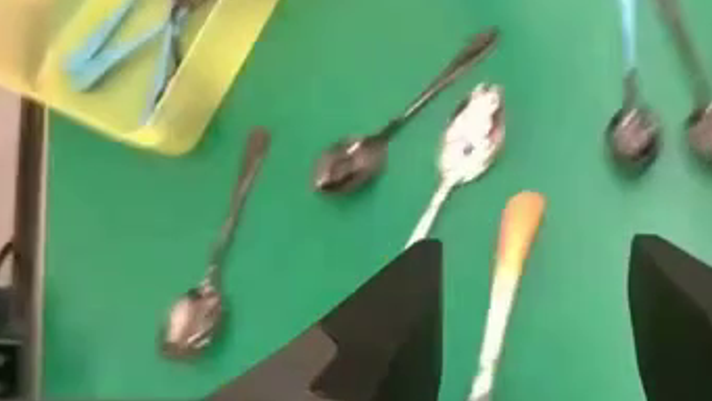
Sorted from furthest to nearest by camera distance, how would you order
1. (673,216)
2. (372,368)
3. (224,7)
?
(224,7), (673,216), (372,368)

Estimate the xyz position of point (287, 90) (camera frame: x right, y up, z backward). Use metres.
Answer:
(-0.050, 0.083, -0.522)

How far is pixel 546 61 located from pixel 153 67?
0.31 metres

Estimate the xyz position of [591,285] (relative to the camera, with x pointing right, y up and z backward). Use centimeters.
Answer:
(15.1, -5.4, -42.1)

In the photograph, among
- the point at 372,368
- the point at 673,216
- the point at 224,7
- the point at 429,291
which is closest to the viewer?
the point at 372,368

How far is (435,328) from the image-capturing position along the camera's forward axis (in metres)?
0.09

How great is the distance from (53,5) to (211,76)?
0.17 meters

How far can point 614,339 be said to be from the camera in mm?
408

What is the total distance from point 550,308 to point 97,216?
340mm

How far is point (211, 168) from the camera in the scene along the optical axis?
1.714ft

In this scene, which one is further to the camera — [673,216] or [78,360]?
[78,360]

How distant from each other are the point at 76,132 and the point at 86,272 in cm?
11.5

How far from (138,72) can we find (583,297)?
380mm

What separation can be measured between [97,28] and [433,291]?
56.6 cm

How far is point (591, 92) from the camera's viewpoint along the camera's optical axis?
45.1 centimetres

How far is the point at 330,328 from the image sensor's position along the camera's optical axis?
75 millimetres

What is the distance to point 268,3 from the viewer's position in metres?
0.53

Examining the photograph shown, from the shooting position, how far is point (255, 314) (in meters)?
0.48

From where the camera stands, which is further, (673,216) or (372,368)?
(673,216)

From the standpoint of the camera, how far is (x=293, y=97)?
0.52 m

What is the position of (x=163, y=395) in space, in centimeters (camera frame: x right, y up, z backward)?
(-12.5, -12.9, -48.4)

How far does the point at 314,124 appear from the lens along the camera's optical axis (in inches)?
19.97

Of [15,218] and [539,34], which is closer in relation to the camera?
[539,34]
